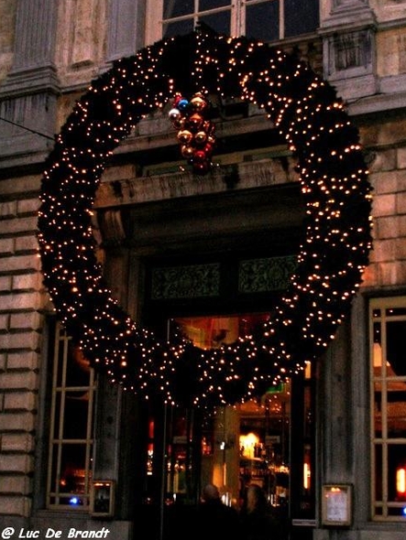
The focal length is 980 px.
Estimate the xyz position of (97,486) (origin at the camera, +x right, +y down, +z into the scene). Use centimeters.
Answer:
(-136, 280, 1269)

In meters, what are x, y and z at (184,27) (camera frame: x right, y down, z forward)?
(-0.27, -3.54, 14.35)

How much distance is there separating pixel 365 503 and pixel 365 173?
373cm

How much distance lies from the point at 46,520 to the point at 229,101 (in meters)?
6.08

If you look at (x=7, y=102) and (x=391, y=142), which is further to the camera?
(x=7, y=102)

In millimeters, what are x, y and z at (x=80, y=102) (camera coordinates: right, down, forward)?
(-1624, -2212, 12979)

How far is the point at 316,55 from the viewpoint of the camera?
12.7m

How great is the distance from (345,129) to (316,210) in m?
0.99

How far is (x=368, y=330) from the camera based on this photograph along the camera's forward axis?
1163cm

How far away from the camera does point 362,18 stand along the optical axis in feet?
40.2

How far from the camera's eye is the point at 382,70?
12118 millimetres

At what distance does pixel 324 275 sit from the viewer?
1066 cm

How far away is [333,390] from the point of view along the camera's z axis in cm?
1156

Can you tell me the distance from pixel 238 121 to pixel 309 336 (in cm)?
345

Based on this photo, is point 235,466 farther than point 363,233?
Yes

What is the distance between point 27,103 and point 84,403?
456cm

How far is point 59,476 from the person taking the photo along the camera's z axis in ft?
43.9

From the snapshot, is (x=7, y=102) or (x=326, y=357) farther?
(x=7, y=102)

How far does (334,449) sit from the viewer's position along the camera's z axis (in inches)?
447

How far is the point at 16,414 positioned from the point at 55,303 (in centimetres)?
206

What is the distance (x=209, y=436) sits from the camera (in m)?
13.7
